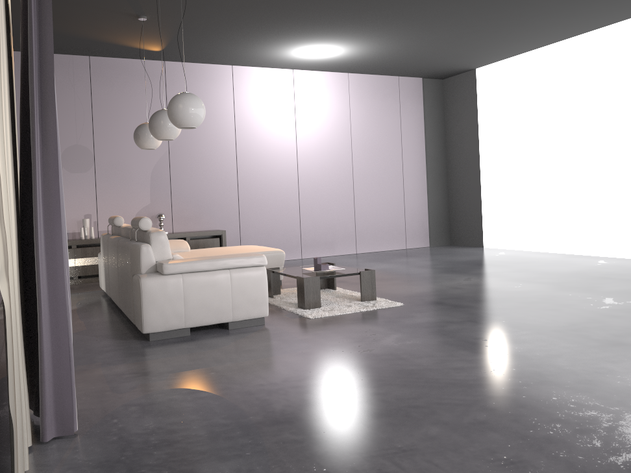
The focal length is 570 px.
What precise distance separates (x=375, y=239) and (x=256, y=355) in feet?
20.9

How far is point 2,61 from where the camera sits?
1999mm

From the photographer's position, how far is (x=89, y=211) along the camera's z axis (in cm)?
773

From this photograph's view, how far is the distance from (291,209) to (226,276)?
4.87 metres

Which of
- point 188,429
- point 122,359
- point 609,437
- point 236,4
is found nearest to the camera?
point 609,437

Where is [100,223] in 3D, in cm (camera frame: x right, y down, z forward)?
(-291, -18, 780)

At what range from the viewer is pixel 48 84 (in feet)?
7.41

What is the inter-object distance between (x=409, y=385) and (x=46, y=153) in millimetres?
1946

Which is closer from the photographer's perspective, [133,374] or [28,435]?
[28,435]

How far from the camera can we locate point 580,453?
2044mm

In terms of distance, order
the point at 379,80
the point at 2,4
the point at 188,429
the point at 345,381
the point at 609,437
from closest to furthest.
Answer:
1. the point at 2,4
2. the point at 609,437
3. the point at 188,429
4. the point at 345,381
5. the point at 379,80

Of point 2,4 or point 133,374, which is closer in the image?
point 2,4

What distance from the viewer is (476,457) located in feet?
6.74

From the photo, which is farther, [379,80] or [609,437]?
[379,80]

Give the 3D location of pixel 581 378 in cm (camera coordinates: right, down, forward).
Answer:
(129, 69, 283)

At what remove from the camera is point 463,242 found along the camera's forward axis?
10.1 metres

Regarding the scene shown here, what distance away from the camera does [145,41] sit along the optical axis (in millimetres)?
7085

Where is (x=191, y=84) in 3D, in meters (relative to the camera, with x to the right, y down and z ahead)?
(-1.81, -2.21, 8.26)

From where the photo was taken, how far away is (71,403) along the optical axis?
2.39 m

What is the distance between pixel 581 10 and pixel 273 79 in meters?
4.38

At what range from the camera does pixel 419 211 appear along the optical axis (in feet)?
33.1

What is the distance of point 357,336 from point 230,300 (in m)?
0.98

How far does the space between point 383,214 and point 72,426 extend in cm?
778
